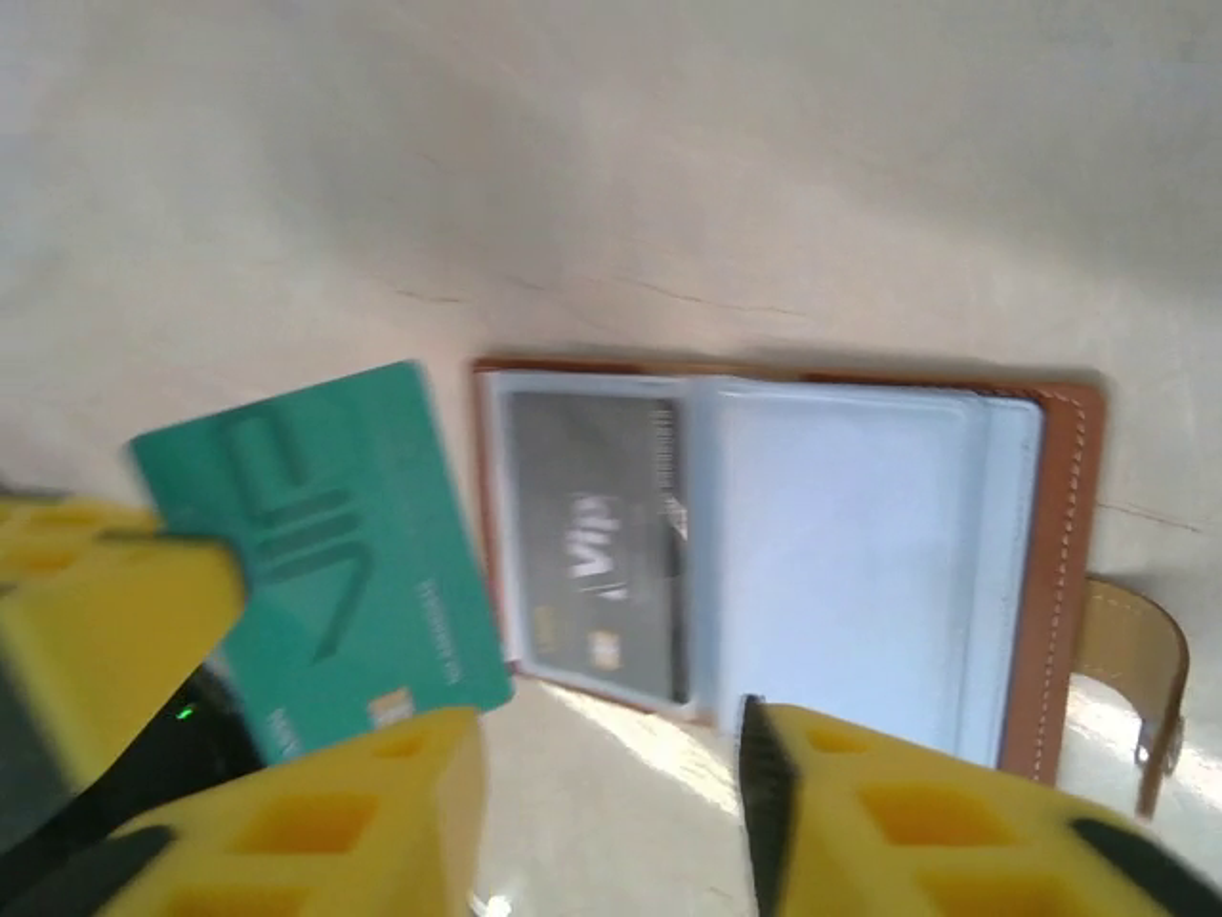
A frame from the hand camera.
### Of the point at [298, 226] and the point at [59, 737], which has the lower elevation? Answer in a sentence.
The one that's lower is the point at [298, 226].

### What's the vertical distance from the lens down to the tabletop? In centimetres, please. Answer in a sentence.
The camera is 17 cm above the tabletop.

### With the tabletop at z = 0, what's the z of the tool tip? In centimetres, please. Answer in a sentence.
To bring its tips level with the tabletop, the hand must descend 10 cm.

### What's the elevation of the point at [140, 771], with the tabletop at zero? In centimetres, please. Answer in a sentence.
Measured up from the tabletop, the point at [140, 771] is at 5 cm.

